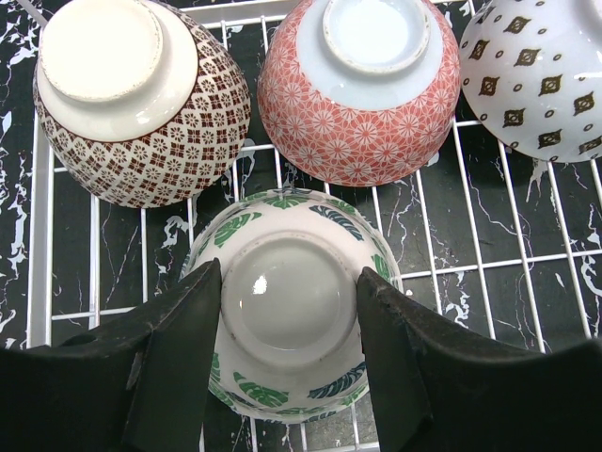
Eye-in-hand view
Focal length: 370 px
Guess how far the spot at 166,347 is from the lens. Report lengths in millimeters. ~84 mm
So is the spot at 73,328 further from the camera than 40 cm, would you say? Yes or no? no
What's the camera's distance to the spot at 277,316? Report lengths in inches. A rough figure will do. ~6 in
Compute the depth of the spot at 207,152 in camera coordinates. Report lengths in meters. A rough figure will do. ~0.19 m
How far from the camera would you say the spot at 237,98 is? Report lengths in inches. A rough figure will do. ~8 in
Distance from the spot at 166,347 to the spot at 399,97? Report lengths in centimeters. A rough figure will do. ~14 cm
